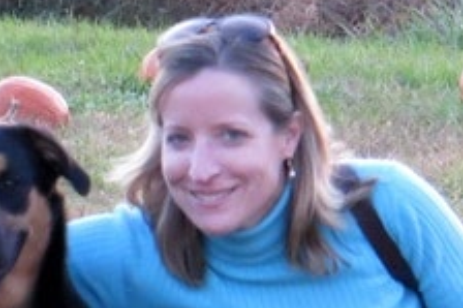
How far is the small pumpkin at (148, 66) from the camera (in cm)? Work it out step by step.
Endpoints: (156, 47), (144, 82)
Real size: about 23.3 cm
Apparent size = sqrt((156 - 144)^2 + (82 - 47)^2) = 37 px
Focal length: about 2170 px
Depth = focal length * real size / apparent size = 2170 * 23.3 / 37 = 1366.5 cm
